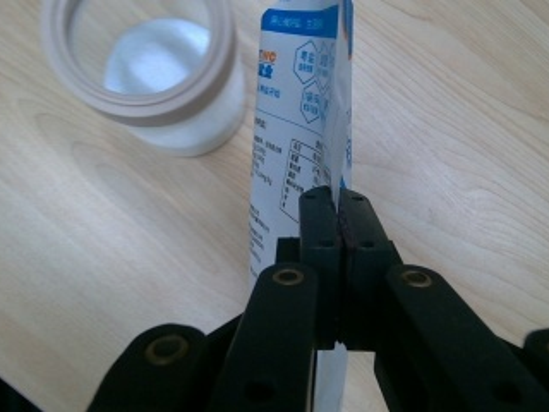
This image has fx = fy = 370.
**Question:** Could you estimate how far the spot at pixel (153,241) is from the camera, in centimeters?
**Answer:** 24.7 centimeters

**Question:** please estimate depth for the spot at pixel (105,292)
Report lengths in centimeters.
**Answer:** 24.5 centimeters

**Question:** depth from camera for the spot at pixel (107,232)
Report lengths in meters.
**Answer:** 0.247 meters

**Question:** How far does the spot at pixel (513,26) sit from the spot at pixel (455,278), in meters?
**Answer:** 0.186 meters

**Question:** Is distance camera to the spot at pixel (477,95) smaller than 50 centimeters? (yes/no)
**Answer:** Yes

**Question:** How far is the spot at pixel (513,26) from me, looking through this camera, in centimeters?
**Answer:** 25.5 centimeters

